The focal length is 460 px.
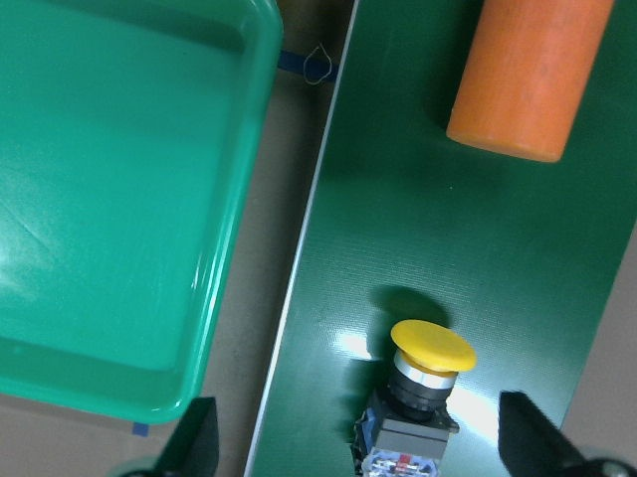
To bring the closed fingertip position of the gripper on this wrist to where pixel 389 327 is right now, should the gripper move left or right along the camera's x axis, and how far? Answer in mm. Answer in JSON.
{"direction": "right", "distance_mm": 21}

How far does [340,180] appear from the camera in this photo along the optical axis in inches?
8.12

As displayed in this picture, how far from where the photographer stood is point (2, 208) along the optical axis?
0.870ft

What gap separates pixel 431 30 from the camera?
0.197 m

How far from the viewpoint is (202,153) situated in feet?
0.868

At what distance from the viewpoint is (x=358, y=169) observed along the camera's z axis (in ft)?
0.675

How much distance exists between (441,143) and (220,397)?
0.206m

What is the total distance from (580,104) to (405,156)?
0.265ft

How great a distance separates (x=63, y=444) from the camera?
296mm

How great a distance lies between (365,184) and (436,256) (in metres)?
0.047

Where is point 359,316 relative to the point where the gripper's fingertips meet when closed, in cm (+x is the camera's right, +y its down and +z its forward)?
(0.7, -2.1, 5.8)

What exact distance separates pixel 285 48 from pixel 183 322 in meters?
0.172

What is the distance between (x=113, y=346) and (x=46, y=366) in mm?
39

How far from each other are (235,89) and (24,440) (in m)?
0.258

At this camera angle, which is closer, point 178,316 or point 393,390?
point 393,390

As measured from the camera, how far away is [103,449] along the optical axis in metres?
0.298

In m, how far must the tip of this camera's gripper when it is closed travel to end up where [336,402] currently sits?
0.069

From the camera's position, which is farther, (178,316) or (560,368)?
(178,316)

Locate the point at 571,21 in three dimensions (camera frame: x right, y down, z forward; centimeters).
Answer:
(9.0, -7.8, 16.5)

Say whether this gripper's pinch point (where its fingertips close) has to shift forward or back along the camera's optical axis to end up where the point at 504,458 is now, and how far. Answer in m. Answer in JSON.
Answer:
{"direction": "back", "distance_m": 0.018}

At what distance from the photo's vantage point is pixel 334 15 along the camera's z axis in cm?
25.8

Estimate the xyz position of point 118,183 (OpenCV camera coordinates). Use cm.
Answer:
(-11.6, -3.2, 26.6)

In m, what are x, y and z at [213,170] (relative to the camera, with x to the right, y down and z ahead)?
(-0.062, -0.039, 0.267)

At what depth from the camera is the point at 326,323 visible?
218 millimetres

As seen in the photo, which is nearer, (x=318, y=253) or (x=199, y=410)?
(x=199, y=410)

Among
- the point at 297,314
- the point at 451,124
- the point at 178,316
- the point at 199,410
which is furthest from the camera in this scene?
the point at 178,316

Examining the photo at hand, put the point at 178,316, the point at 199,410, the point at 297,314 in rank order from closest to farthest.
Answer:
the point at 199,410
the point at 297,314
the point at 178,316
